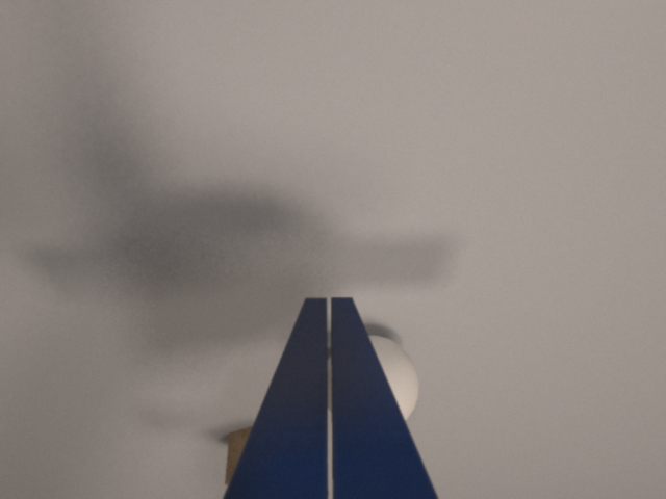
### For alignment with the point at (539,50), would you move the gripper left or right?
Right.

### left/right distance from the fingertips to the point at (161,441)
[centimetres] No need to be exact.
10 centimetres to the left.

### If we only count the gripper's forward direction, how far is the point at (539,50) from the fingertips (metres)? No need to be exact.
0.04 metres.

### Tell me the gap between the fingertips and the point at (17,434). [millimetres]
242 millimetres.

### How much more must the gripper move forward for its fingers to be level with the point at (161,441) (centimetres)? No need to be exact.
3 centimetres.

